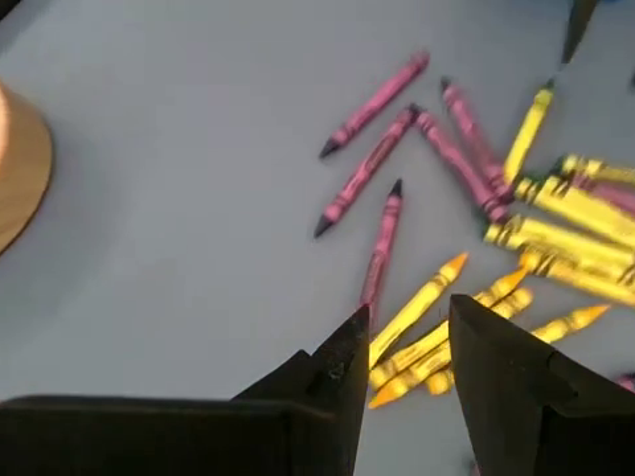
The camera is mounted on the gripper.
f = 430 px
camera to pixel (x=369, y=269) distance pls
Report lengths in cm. About 21.3 centimeters
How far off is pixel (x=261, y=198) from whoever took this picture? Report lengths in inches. About 9.6 inches
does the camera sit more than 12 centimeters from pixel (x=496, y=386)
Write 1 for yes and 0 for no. 0
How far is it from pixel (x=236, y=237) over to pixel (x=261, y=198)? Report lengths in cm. About 2.5 centimeters
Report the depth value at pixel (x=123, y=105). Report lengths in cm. About 28.2 centimeters
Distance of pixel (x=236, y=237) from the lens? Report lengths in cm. About 23.7 centimeters
